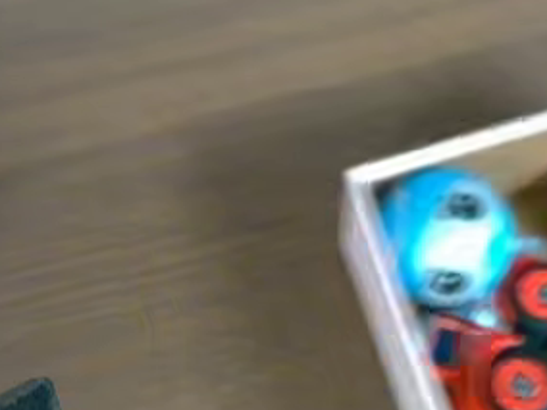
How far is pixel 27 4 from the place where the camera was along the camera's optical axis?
17.00 inches

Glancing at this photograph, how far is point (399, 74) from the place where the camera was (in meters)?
0.39

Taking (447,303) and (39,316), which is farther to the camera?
(39,316)

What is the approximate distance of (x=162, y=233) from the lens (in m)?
0.36

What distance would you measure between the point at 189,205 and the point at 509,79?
213 millimetres

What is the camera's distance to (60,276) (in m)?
0.36

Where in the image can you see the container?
[388, 345]

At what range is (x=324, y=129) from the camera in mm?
381

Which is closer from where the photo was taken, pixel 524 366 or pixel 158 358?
pixel 524 366

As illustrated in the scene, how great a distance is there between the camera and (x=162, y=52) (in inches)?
16.14

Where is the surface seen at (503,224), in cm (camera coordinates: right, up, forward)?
(9.6, -0.8, 25.0)

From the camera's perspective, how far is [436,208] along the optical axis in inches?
9.67

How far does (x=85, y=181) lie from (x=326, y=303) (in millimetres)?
156

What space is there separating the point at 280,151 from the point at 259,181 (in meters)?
0.02

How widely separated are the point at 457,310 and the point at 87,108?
25.2 centimetres

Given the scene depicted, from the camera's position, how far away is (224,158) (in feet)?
1.24

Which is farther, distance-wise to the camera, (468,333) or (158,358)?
(158,358)

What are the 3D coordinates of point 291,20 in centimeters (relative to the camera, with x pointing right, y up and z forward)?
(1.3, 12.2, 41.2)
